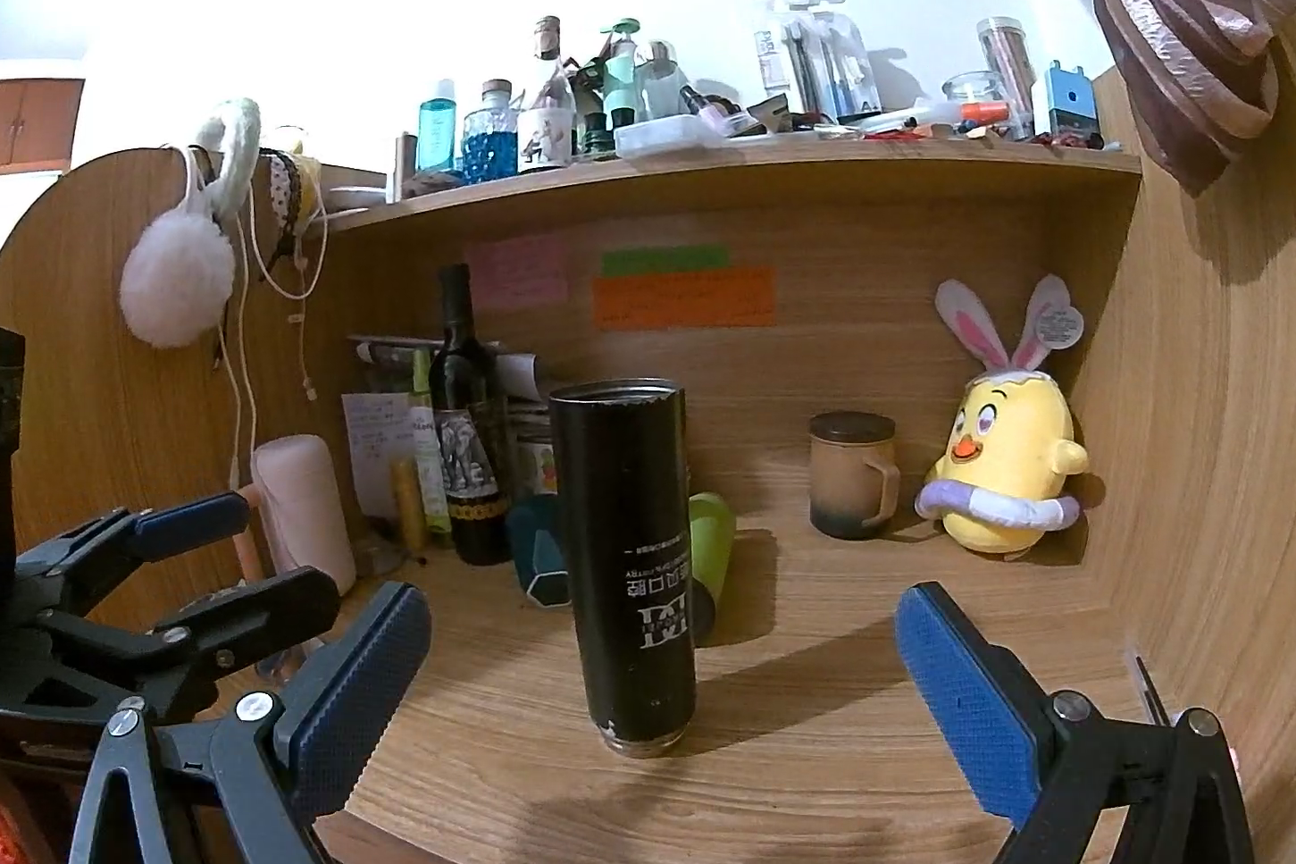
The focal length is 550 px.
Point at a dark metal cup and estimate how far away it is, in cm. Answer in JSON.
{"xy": [619, 434], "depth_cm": 23.0}
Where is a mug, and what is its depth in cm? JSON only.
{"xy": [852, 447], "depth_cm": 50.4}
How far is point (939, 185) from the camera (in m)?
0.405
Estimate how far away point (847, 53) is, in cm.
45.0
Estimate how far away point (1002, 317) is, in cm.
51.1
